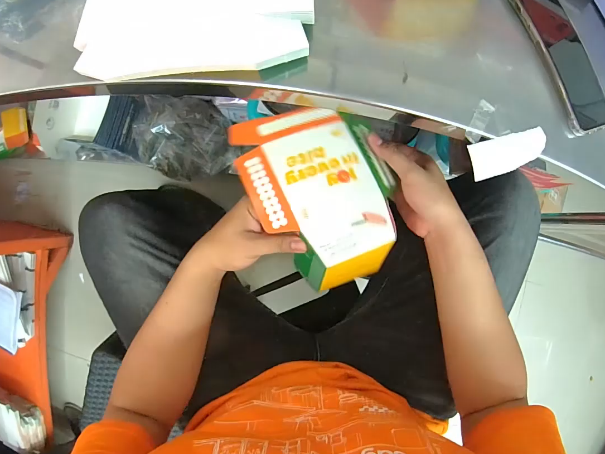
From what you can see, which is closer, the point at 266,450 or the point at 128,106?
the point at 266,450

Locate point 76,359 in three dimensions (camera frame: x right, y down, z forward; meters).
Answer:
(-0.874, 0.513, 1.051)

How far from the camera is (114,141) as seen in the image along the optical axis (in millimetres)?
854

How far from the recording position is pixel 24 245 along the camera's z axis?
3.244 feet

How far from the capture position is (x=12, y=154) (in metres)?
0.963

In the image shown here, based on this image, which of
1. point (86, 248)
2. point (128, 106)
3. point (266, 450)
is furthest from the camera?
point (128, 106)

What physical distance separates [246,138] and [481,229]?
0.325 meters

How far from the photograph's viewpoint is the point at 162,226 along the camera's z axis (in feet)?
2.643

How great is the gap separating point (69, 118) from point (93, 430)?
84.3 cm

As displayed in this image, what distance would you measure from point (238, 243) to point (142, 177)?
1008 mm

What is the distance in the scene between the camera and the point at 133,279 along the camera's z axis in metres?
0.444

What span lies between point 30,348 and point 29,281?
24.1 cm

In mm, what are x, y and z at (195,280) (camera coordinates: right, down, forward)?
(-125, 63, 384)

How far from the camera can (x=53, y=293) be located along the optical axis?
94.2cm

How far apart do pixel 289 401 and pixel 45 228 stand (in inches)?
48.05

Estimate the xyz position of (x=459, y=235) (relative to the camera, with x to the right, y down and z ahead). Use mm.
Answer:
(179, 7, 359)

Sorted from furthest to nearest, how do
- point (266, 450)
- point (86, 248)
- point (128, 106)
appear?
1. point (128, 106)
2. point (86, 248)
3. point (266, 450)

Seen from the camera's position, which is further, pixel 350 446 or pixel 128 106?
pixel 128 106

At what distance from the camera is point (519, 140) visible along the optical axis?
0.218m

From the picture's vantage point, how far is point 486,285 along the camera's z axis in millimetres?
350

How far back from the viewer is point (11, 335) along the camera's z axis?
2.264 ft

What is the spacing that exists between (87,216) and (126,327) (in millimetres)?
187

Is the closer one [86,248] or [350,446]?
[350,446]
